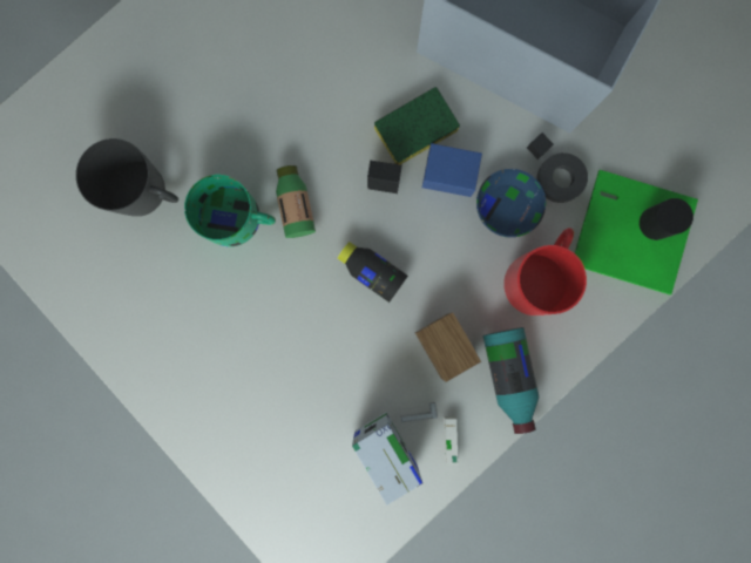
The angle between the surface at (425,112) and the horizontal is 0 deg.
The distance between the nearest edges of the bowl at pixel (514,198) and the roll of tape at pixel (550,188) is 0.008 m.
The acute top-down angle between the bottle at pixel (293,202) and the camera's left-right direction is 78 deg.
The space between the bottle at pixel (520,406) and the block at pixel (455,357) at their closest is 0.015 m.
